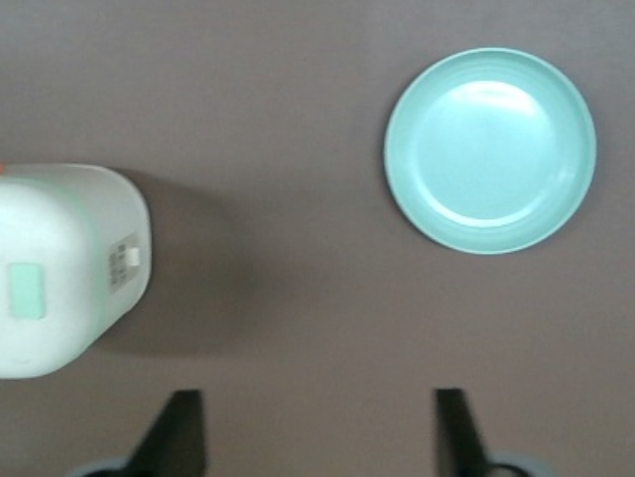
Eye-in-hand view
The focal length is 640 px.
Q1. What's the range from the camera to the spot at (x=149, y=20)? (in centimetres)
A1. 62.8 cm

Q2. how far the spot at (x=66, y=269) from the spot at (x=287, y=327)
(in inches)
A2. 9.8 in

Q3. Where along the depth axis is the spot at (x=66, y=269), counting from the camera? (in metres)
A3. 0.506 m

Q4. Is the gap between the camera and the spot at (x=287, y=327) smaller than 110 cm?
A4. Yep

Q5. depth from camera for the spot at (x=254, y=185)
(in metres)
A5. 0.651 m

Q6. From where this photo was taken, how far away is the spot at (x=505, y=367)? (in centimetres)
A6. 66.1 cm

